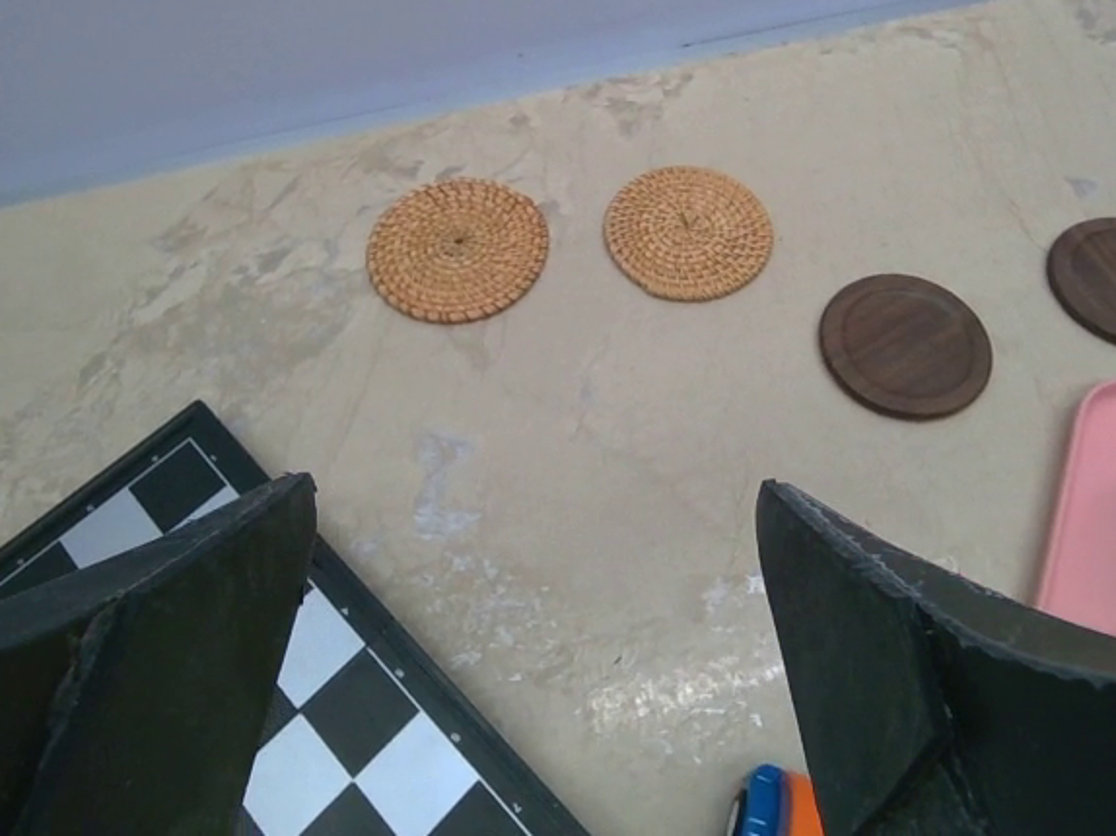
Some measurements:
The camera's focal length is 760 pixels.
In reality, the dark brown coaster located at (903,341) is 90 mm wide.
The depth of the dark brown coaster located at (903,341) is 404 mm.
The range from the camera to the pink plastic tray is 345 mm.
